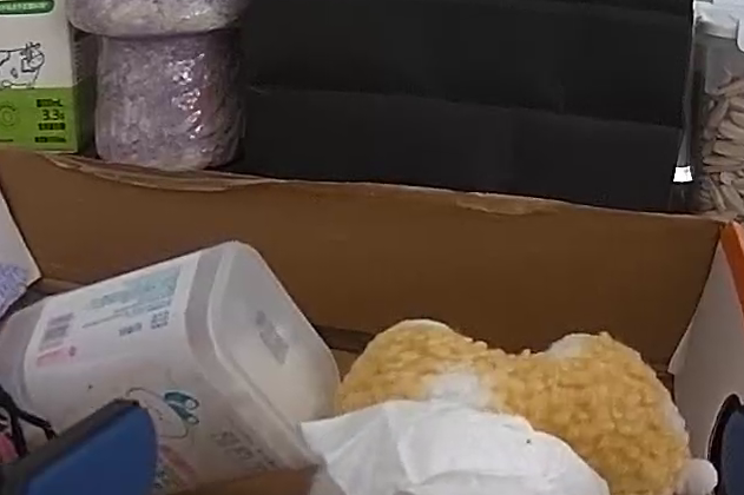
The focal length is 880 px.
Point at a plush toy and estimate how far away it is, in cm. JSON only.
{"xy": [537, 395], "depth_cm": 23.3}
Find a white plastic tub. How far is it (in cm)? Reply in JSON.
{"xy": [171, 354], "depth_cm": 20.4}
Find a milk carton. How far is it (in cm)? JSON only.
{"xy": [24, 0], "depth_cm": 54.7}
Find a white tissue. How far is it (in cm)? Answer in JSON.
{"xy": [454, 472], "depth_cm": 17.0}
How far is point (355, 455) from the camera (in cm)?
17.4
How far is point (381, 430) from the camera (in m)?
0.18
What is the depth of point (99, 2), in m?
0.50
